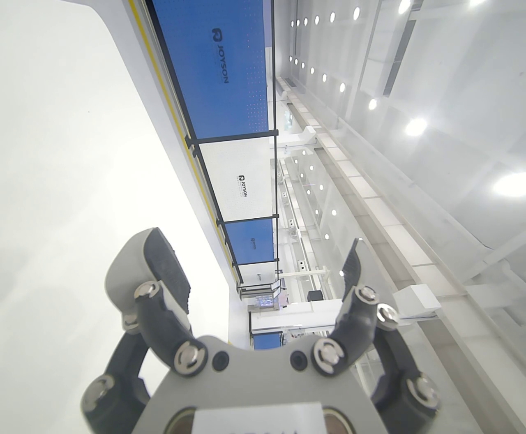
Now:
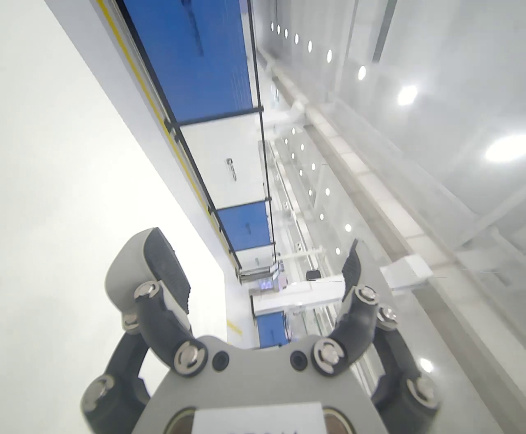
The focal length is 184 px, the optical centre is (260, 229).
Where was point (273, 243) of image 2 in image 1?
[276, 260]
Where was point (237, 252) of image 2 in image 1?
[240, 266]
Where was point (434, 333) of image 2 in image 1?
[438, 368]
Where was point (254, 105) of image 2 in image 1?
[270, 129]
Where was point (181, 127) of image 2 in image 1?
[200, 144]
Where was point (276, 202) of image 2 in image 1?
[282, 219]
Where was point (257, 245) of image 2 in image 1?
[260, 261]
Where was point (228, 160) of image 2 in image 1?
[240, 177]
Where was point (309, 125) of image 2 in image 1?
[320, 148]
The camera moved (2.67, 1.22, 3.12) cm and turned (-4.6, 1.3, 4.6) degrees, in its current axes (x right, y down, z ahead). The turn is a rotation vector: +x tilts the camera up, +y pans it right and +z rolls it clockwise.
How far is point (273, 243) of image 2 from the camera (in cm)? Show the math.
Match in image 1: (276, 260)
Lens distortion: small
Without the rotation = (276, 260) rotated by (4.6, -1.3, -4.6) degrees = (273, 244)
Shift in y = 244 - 243 = 1 px, too small to triangulate
Estimated depth ≈ 369.1 cm
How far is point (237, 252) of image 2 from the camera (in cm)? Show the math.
Match in image 1: (240, 266)
Lens distortion: small
Without the rotation = (240, 266) rotated by (4.6, -1.3, -4.6) degrees = (238, 253)
Shift in x = 238 - 237 = 1 px, too small to triangulate
Estimated depth ≈ 372.0 cm
